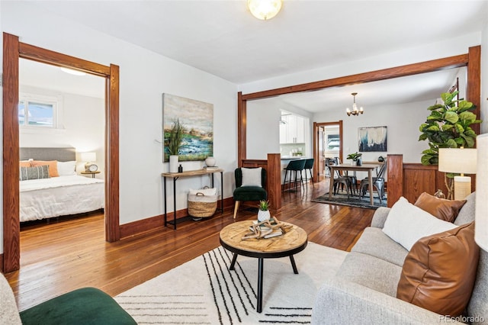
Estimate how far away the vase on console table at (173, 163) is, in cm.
362.3
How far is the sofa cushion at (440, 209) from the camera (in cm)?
173.6
